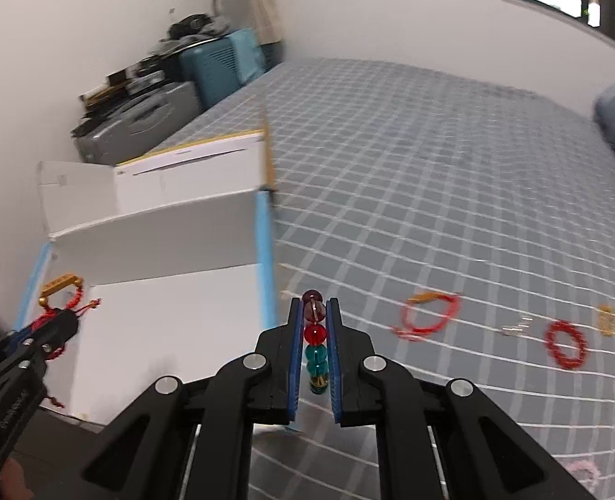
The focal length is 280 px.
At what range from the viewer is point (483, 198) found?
45.2 centimetres

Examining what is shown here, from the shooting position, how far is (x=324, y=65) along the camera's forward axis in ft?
3.242

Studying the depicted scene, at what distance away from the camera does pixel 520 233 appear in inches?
15.02

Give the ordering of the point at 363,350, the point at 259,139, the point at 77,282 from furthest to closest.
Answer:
the point at 259,139 > the point at 77,282 > the point at 363,350

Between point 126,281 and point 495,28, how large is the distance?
1.319 metres

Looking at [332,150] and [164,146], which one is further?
[164,146]

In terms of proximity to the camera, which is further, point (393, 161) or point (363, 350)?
point (393, 161)

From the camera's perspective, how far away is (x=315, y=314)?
115mm

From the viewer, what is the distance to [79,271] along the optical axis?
34.4cm

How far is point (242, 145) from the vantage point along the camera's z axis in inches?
19.70

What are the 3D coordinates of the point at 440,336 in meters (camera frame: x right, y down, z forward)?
(0.151, 0.100, 0.286)

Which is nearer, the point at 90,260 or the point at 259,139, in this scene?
the point at 90,260

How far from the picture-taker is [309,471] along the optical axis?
209 mm

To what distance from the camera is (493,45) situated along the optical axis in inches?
26.27

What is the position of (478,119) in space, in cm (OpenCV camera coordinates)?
(51.7, -39.4, 67.4)

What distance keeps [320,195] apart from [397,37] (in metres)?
0.892

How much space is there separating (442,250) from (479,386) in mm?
203

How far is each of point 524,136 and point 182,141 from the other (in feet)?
3.327

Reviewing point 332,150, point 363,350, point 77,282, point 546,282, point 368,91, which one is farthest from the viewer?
point 368,91

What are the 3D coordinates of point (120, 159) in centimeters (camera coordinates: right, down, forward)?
(-58.4, -27.1, 70.4)

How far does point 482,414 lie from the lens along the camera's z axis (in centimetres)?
4.9

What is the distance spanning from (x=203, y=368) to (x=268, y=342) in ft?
0.827

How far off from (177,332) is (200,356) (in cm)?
5.0
